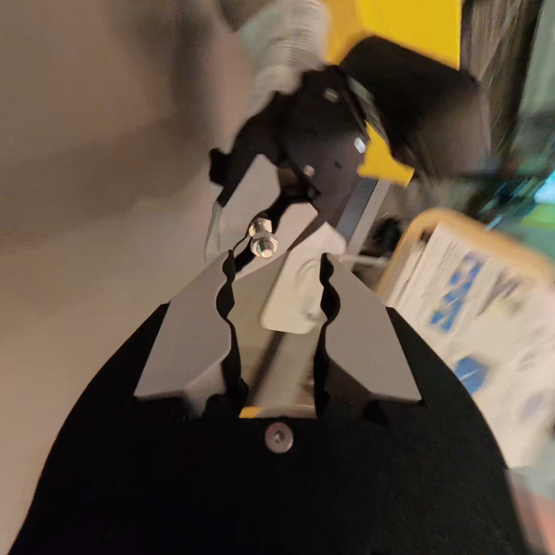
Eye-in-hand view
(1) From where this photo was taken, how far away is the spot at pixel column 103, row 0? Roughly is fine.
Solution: 0.18 m
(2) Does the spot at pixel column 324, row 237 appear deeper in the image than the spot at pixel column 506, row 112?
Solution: no
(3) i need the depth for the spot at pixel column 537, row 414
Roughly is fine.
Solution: 0.37 m
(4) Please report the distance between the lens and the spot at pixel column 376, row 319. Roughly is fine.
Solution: 0.09 m
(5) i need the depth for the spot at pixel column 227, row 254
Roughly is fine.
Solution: 0.13 m
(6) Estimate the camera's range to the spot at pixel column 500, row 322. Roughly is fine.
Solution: 0.34 m
